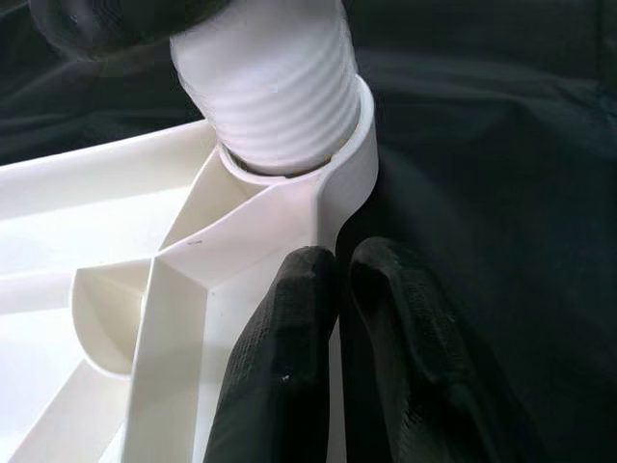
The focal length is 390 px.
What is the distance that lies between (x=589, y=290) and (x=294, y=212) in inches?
3.95

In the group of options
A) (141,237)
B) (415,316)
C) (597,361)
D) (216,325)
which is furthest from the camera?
(141,237)

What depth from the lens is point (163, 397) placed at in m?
0.122

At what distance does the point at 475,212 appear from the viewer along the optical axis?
0.485 ft

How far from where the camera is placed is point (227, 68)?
0.098 meters

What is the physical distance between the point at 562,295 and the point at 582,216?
1.24 inches

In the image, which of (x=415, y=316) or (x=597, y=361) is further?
(x=597, y=361)

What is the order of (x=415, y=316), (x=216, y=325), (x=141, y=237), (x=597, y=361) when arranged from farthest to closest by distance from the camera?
(x=141, y=237)
(x=216, y=325)
(x=597, y=361)
(x=415, y=316)

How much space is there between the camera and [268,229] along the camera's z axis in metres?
0.142

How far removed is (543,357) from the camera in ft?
0.394

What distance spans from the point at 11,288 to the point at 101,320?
59 mm

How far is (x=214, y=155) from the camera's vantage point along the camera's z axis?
0.477 ft

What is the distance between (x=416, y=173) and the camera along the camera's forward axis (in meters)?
0.162

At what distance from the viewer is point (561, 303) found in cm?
12.7

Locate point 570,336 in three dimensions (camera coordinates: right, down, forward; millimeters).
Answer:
(80, 32, 122)

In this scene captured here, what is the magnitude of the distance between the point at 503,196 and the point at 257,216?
0.304 feet

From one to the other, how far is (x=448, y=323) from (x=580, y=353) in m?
0.084

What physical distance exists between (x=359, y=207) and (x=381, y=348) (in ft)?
0.276

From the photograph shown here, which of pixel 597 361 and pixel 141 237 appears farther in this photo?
pixel 141 237

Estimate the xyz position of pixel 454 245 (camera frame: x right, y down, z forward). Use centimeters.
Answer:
(5.2, 0.4, 14.4)

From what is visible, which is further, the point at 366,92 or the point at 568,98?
the point at 568,98

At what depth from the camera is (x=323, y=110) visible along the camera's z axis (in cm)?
11.5

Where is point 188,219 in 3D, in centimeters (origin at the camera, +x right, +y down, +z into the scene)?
(-4.6, -0.5, 14.4)
